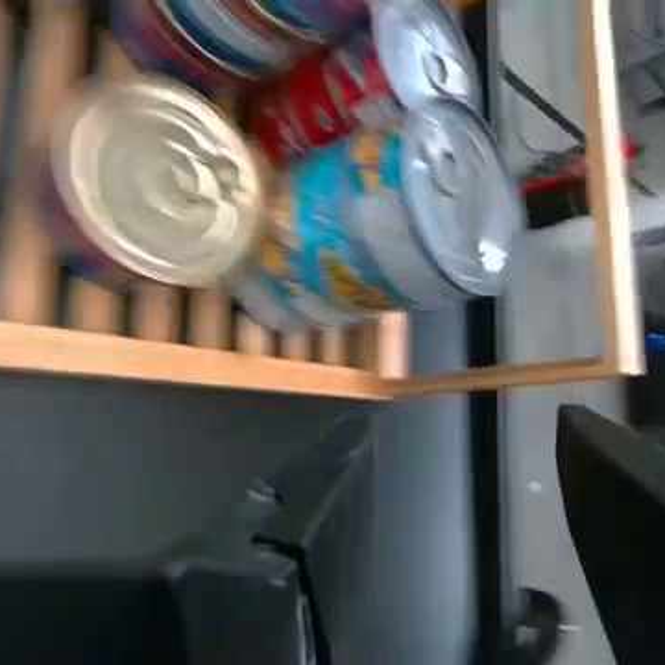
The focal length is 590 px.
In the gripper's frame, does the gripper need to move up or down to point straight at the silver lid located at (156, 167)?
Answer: Up.
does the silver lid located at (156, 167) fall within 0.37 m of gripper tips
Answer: Yes.
